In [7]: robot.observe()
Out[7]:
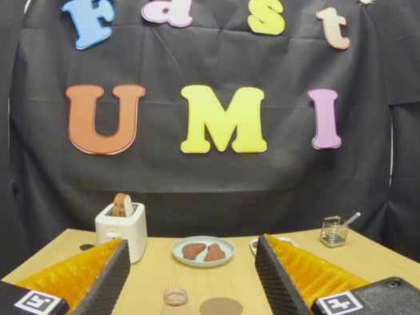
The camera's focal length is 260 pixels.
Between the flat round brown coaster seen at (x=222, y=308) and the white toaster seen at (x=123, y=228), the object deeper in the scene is the white toaster.
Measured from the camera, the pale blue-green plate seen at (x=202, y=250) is 31.7 inches away.
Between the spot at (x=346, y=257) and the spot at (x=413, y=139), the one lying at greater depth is the spot at (x=413, y=139).
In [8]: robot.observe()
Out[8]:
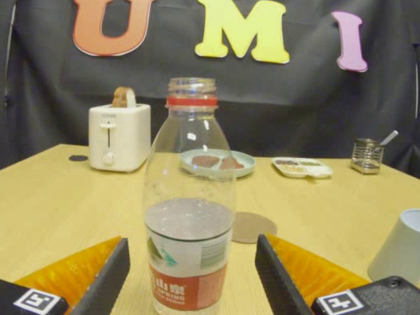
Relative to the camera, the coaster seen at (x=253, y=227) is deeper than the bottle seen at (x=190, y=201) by 8.9 inches.
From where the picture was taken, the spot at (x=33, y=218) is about 13.1 inches away.
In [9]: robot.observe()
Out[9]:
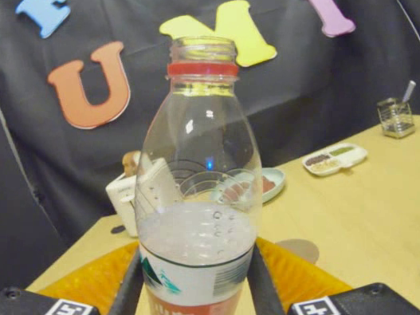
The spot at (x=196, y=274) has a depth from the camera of 4.1 inches.
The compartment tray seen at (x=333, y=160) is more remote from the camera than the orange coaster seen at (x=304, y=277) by 21.0 inches.
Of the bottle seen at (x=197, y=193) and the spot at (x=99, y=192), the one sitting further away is the spot at (x=99, y=192).
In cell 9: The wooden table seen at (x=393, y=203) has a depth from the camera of 14.2 inches.
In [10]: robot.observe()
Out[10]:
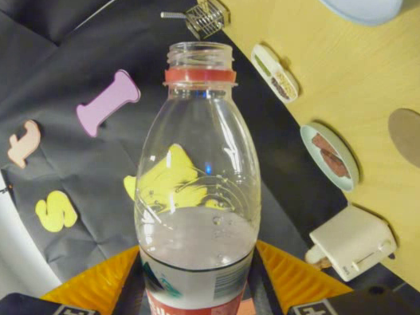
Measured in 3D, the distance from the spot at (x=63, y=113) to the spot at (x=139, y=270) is 43.1 inches.
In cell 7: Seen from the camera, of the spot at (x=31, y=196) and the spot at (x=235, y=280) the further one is the spot at (x=31, y=196).
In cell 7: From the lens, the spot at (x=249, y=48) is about 41.9 inches away.
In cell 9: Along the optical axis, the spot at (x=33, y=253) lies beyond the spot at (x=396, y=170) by 10.6 inches.
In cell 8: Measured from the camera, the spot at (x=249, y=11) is 32.1 inches away.
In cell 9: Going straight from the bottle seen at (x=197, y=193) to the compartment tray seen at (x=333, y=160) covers 24.7 inches.
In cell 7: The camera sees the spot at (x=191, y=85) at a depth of 39.8 inches.
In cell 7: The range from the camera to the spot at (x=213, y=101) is 40.1 inches.
